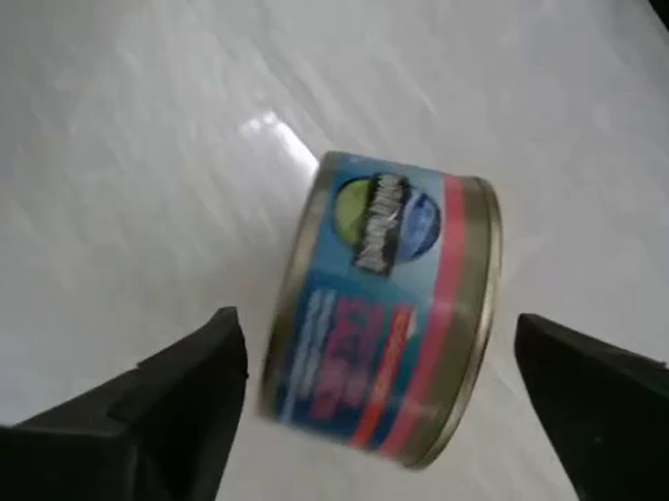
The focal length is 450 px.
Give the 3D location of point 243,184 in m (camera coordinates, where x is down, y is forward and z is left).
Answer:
(-0.025, 0.175, 0.035)

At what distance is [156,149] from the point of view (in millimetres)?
172

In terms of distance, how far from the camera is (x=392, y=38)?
0.179 m

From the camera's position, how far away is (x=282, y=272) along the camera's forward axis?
0.174m

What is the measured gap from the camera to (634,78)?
0.608ft

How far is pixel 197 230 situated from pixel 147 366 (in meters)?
0.105

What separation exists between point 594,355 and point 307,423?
5.7cm

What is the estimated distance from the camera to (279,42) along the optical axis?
17.6 cm

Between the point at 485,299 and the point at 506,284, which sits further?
the point at 506,284

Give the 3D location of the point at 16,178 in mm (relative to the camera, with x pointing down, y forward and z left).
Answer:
(-26, 167, 117)

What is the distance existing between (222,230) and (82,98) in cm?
7.1

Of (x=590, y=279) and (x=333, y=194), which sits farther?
(x=590, y=279)

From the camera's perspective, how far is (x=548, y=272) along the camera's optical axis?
0.588 feet

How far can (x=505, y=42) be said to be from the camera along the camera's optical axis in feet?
0.597

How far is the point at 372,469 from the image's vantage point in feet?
0.566

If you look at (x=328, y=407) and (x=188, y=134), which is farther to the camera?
(x=188, y=134)

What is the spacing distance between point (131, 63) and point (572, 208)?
0.597 ft
